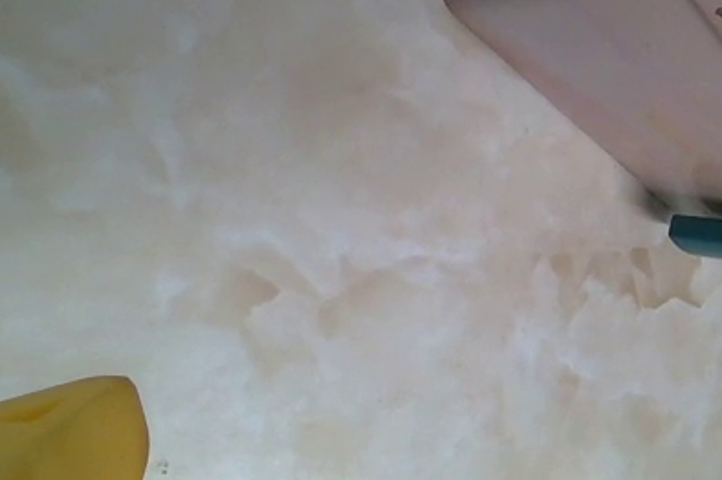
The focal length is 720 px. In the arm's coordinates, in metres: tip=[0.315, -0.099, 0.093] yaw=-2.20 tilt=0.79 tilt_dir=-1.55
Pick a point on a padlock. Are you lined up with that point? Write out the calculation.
Padlock: at (717, 237)
Going straight down, the gripper lands at: (228, 309)
Gap right in the image ≈ 0.138 m
Gap up in the image ≈ 0.009 m
Image right, in the arm's axes = (cos(yaw), sin(yaw)) = (cos(-2.20), sin(-2.20)) = (-0.589, -0.808)
Image up, in the arm's axes = (-sin(yaw), cos(yaw)) = (0.808, -0.589)
Move = gap right * image right + gap up * image up = 0.138 * (-0.589, -0.808) + 0.009 * (0.808, -0.589) = (-0.074, -0.117) m
Goal = tip + move = (0.315, -0.099) + (-0.074, -0.117) = (0.241, -0.216) m
Distance to move = sqrt((-0.074)^2 + (-0.117)^2) = 0.138 m
Lined up (within 0.02 m)? 0.138 >= 0.02, so no
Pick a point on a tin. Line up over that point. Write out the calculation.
Tin: at (612, 22)
Going straight down, the gripper lands at: (228, 309)
Gap right in the image ≈ 0.063 m
Gap up in the image ≈ 0.062 m
Image right, in the arm's axes = (cos(yaw), sin(yaw)) = (cos(-2.20), sin(-2.20)) = (-0.589, -0.808)
Image up, in the arm's axes = (-sin(yaw), cos(yaw)) = (0.808, -0.589)
Move = gap right * image right + gap up * image up = 0.063 * (-0.589, -0.808) + 0.062 * (0.808, -0.589) = (0.013, -0.087) m
Goal = tip + move = (0.315, -0.099) + (0.013, -0.087) = (0.328, -0.186) m
Distance to move = sqrt(0.013^2 + (-0.087)^2) = 0.088 m
Already lined up (within 0.02 m)? 0.088 >= 0.02, so no
